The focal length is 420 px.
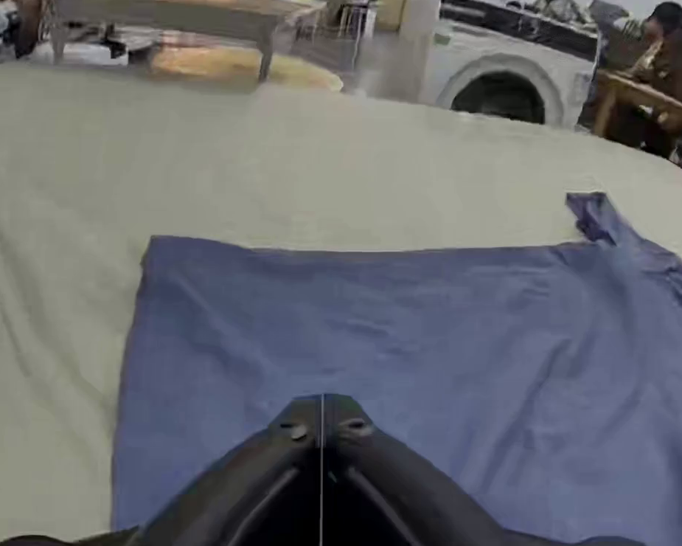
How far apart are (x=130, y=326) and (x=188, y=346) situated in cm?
4.5

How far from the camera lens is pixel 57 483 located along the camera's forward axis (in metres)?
0.171

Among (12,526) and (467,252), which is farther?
(467,252)

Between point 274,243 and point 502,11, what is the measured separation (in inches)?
43.82

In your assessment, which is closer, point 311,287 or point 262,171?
point 311,287

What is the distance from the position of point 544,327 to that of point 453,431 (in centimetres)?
14.4

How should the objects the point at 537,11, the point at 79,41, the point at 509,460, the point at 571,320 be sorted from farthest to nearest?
the point at 79,41, the point at 537,11, the point at 571,320, the point at 509,460

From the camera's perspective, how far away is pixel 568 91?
1161 mm

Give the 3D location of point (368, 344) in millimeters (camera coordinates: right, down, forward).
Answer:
(19, 50, 293)

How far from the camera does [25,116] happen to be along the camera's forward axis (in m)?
0.491

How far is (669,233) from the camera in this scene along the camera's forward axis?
22.06 inches

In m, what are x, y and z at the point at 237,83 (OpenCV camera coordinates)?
(-0.219, -0.397, 0.806)

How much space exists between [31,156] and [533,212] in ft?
2.114

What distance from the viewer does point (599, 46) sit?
106.9cm

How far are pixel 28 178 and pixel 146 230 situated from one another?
0.590ft

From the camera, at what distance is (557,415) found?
26.7 centimetres

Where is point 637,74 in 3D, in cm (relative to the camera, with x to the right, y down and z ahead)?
(126.1, -77.1, 134.1)

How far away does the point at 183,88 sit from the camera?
0.712m

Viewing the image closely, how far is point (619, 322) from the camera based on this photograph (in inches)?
14.00

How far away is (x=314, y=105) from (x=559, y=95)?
35.86 inches

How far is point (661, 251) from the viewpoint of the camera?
1.458 feet

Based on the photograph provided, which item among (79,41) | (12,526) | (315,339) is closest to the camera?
(12,526)

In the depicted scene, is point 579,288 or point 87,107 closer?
point 579,288
